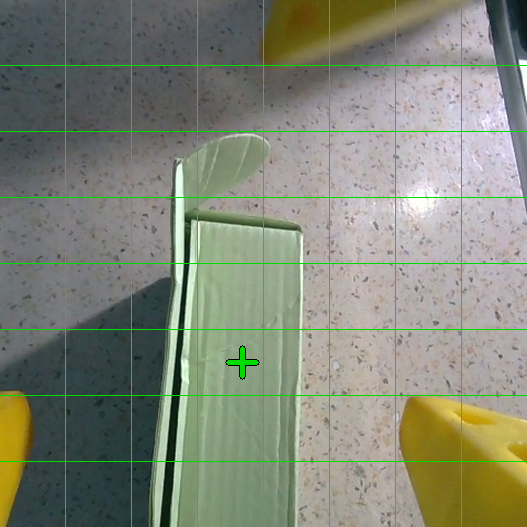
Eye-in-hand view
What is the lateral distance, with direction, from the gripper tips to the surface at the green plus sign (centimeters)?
0.8 cm right

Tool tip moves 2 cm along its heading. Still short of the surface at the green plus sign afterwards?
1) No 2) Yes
2

